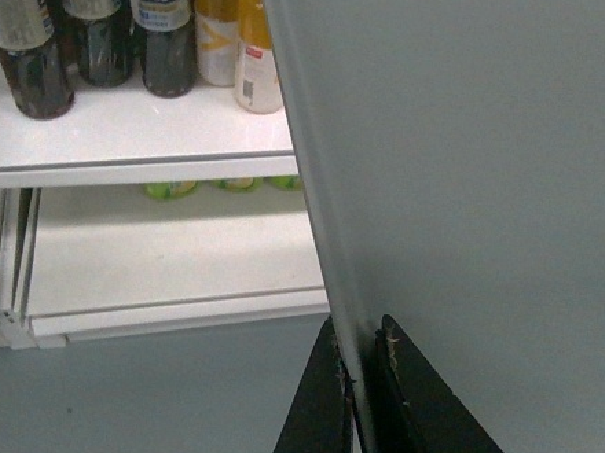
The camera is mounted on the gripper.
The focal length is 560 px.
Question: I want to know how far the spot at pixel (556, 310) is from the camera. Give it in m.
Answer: That's 0.110 m.

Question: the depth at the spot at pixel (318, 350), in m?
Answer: Maybe 0.085 m.

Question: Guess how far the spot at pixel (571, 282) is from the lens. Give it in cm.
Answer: It's roughly 11.4 cm from the lens.

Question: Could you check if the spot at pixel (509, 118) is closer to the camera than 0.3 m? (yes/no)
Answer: yes

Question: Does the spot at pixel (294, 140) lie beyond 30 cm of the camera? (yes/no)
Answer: no

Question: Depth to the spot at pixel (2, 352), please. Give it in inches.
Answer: Depth: 36.7 in.

